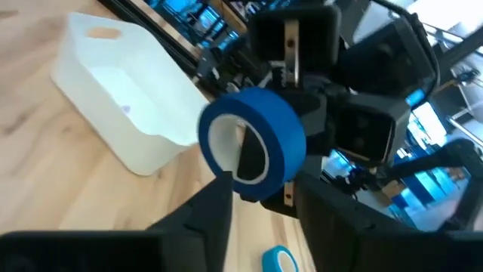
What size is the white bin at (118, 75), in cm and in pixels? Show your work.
Actual size ≈ 19.0 cm
Edge pixels: (68, 17), (181, 150)
Apparent size = √((181 - 68)² + (150 - 17)²) = 175 px
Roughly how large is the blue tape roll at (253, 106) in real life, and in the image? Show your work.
Actual size ≈ 5.9 cm
Edge pixels: (223, 96), (282, 185)
Apparent size = √((282 - 223)² + (185 - 96)²) = 107 px
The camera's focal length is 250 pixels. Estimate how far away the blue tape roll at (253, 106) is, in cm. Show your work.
Depth = focal length · actual size / apparent size = 250 · 5.9 / 107 = 13.8 cm
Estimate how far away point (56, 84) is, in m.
0.290
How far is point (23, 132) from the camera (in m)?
0.234
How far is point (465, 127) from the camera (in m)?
3.889
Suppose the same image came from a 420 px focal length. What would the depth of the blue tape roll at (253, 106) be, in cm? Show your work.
Depth = focal length · actual size / apparent size = 420 · 5.9 / 107 = 23.2 cm
